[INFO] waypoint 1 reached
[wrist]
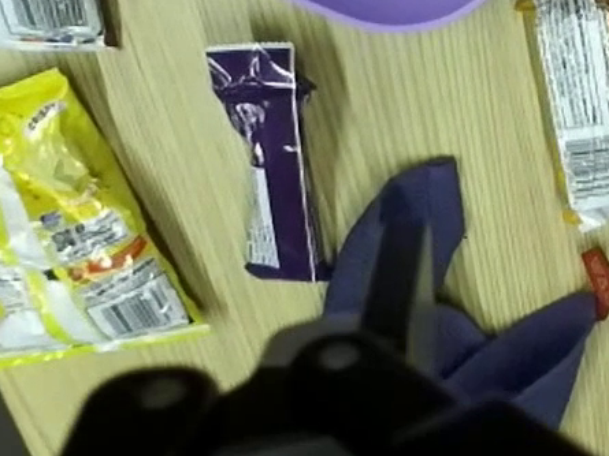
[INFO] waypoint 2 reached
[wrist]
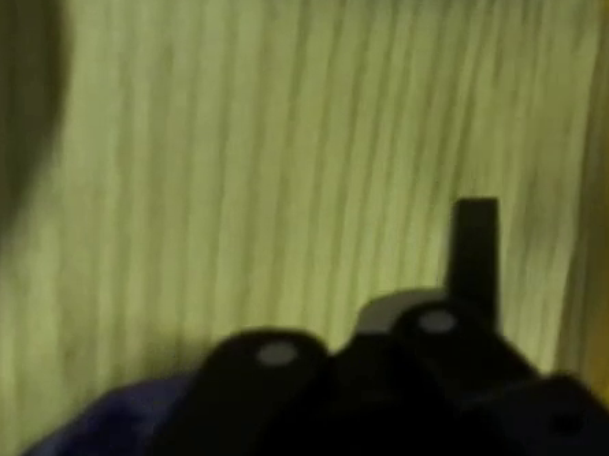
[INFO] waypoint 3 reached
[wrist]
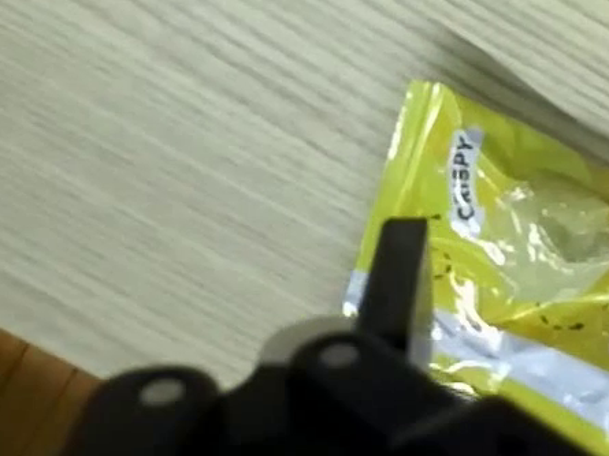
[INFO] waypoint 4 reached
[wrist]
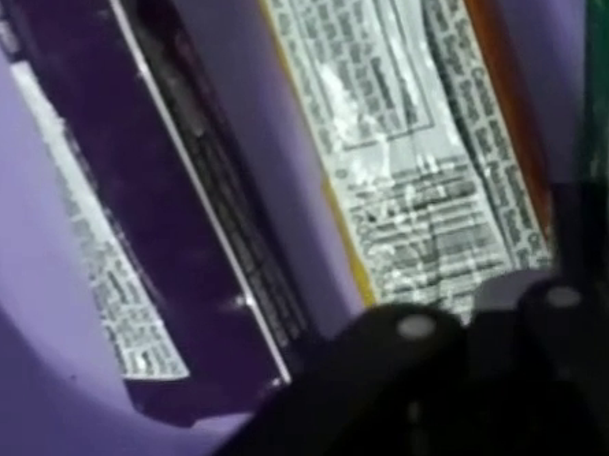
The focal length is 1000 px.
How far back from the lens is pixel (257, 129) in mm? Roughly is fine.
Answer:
214
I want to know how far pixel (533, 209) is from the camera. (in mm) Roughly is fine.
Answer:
178
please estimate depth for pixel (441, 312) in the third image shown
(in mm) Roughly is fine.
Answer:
244
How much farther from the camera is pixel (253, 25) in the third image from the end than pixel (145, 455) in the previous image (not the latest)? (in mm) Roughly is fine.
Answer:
74
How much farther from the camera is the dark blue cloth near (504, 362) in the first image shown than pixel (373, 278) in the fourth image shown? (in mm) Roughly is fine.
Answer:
346
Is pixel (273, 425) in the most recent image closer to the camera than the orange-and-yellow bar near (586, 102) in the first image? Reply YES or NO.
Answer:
YES
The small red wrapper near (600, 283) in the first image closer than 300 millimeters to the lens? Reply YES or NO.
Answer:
NO
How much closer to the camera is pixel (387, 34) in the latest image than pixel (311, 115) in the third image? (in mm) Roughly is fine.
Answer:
88
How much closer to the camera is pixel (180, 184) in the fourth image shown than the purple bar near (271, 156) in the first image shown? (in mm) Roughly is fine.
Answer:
295
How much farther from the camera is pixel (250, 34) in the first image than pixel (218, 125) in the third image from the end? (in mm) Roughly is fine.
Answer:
314
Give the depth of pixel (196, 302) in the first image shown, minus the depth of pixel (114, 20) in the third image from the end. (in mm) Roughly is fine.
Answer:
410
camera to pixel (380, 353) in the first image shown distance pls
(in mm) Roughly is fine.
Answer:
115
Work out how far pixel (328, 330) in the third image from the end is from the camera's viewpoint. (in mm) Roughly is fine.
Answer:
194
